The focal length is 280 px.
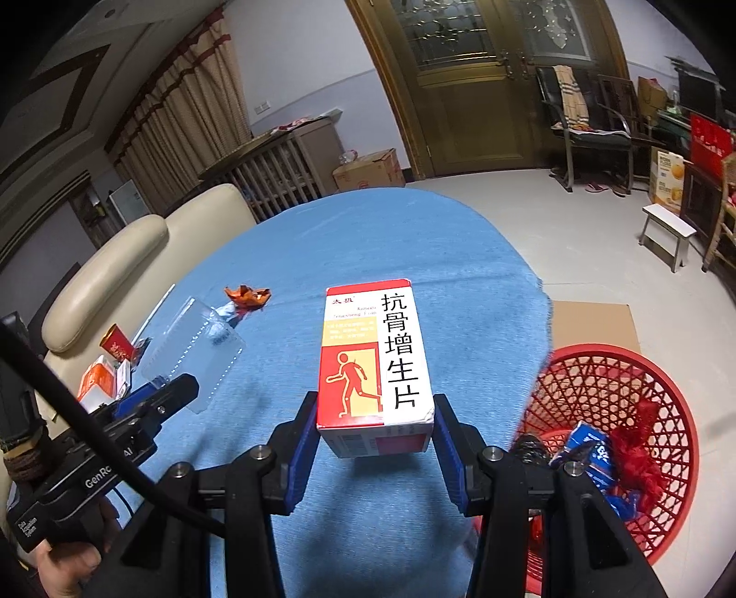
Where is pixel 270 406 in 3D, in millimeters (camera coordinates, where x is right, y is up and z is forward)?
(-96, -79, 249)

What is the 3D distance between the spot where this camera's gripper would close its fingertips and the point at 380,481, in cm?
8.0

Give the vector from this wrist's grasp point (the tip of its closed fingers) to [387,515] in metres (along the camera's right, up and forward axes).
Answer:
(0.009, -0.086, 0.020)

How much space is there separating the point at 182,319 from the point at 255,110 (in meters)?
3.02

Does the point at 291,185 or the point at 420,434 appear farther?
the point at 291,185

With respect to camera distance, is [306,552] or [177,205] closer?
[306,552]

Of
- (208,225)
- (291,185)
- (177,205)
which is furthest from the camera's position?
(177,205)

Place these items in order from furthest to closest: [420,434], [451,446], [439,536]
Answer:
[439,536] > [420,434] > [451,446]

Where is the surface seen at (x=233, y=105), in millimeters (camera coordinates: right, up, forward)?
(-1401, 2208, 1956)

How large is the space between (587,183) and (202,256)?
249.8 cm

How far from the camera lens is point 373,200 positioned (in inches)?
21.46

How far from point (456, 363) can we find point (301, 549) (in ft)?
0.60

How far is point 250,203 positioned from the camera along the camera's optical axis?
2156 millimetres

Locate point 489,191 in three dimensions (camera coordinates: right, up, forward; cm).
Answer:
(87.3, 97.9, 180.5)

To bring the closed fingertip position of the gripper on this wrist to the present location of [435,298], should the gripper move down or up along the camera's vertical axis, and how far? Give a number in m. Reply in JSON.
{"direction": "up", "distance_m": 0.061}

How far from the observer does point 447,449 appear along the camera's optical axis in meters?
0.08

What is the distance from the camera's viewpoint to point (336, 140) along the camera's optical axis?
2.12 meters

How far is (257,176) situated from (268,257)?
76.04 inches

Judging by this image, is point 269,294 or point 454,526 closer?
point 454,526

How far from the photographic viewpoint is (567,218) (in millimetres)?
1292

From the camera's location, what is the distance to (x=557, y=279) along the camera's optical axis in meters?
1.03

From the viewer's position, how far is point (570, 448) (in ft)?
0.76

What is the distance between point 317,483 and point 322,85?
2.77 meters

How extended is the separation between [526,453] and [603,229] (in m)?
1.59

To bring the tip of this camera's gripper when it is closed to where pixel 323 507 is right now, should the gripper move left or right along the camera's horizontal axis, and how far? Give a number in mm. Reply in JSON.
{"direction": "left", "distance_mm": 35}

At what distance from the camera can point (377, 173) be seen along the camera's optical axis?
1962 mm

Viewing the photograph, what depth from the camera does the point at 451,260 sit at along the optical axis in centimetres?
31.3
